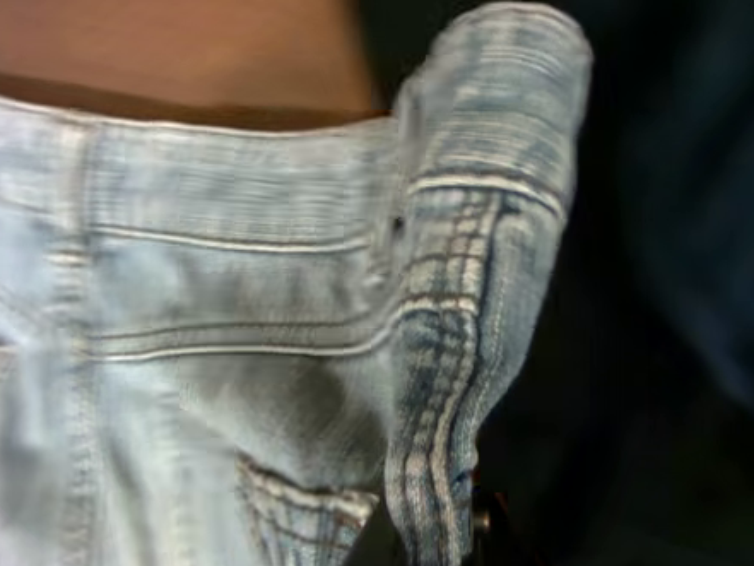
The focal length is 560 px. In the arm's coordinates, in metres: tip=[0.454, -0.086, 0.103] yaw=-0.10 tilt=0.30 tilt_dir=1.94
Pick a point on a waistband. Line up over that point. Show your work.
Waistband: pixel (496, 112)
Going straight down, the gripper lands at: (489, 356)
Gap right in the picture ≈ 0.006 m
Gap up in the picture ≈ 0.070 m
Picture right, in the arm's axes = (cos(yaw), sin(yaw)) = (cos(-0.10), sin(-0.10)) = (0.995, -0.100)
Picture up, in the arm's axes = (-sin(yaw), cos(yaw)) = (0.100, 0.995)
Move = gap right × picture right + gap up × picture up = 0.006 × (0.995, -0.100) + 0.070 × (0.100, 0.995) = (0.013, 0.069) m
New position = tip + move = (0.454, -0.086) + (0.013, 0.069) = (0.467, -0.017) m
Distance to move = √(0.013² + 0.069²) = 0.070 m
Lined up to begin with (within 0.02 m)? 0.070 ≥ 0.02, so no
